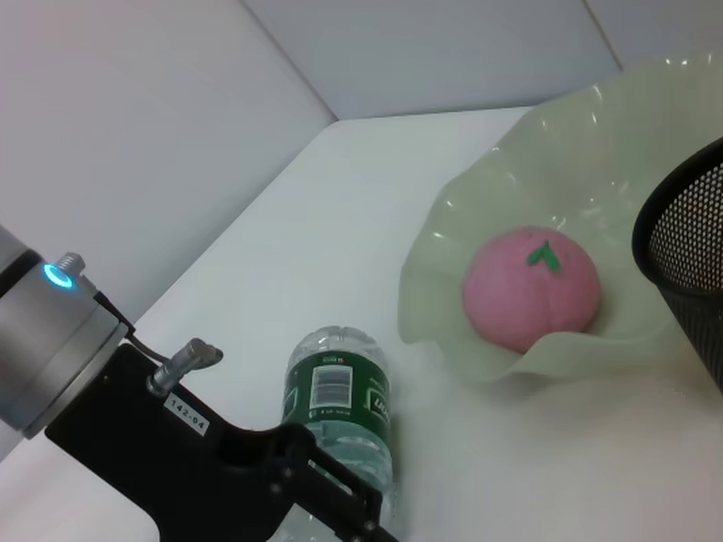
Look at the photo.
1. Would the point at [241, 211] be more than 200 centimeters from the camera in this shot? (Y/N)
N
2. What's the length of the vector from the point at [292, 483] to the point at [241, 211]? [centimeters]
approx. 61.3 centimeters
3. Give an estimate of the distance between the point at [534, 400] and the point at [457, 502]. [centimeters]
approx. 6.3 centimeters
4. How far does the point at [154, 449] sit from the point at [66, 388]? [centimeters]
approx. 4.0 centimeters
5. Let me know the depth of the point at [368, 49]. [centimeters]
approx. 74.9 centimeters
